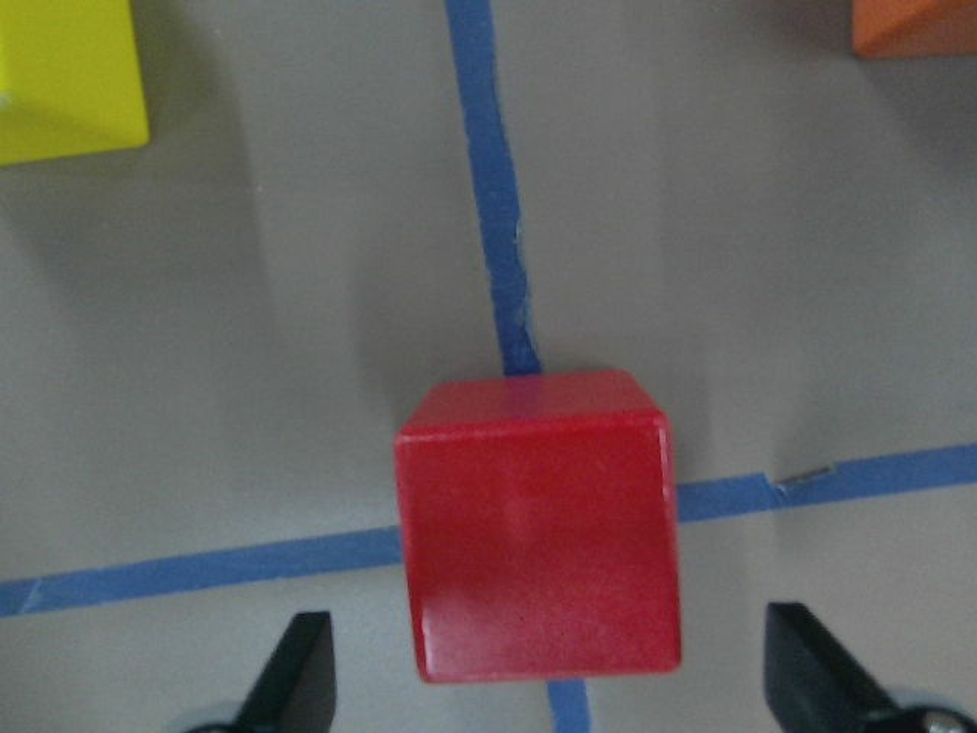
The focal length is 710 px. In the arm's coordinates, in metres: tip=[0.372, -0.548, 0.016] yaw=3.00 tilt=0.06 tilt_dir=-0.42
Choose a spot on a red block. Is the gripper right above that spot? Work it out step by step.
Red block: pixel (538, 487)
Going straight down, the gripper lands at: (543, 622)
Gap right in the picture: about -0.001 m
Gap up in the picture: about 0.039 m
Picture right, in the arm's axes = (cos(yaw), sin(yaw)) = (cos(3.00), sin(3.00)) = (-0.990, 0.141)
Picture up, in the arm's axes = (-sin(yaw), cos(yaw)) = (-0.141, -0.990)
Move = gap right * picture right + gap up * picture up = -0.001 * (-0.990, 0.141) + 0.039 * (-0.141, -0.990) = (-0.005, -0.039) m
New position = tip + move = (0.372, -0.548) + (-0.005, -0.039) = (0.367, -0.587) m
Distance to move = sqrt((-0.005)^2 + (-0.039)^2) = 0.039 m
Lined up (within 0.02 m)? 0.039 >= 0.02, so no
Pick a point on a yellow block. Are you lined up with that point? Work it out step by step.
Yellow block: pixel (69, 61)
Going straight down, the gripper lands at: (543, 622)
Gap right in the picture: about -0.089 m
Gap up in the picture: about 0.119 m
Picture right, in the arm's axes = (cos(yaw), sin(yaw)) = (cos(3.00), sin(3.00)) = (-0.990, 0.141)
Picture up, in the arm's axes = (-sin(yaw), cos(yaw)) = (-0.141, -0.990)
Move = gap right * picture right + gap up * picture up = -0.089 * (-0.990, 0.141) + 0.119 * (-0.141, -0.990) = (0.071, -0.130) m
New position = tip + move = (0.372, -0.548) + (0.071, -0.130) = (0.443, -0.678) m
Distance to move = sqrt(0.071^2 + (-0.130)^2) = 0.148 m
Lined up (within 0.02 m)? 0.148 >= 0.02, so no
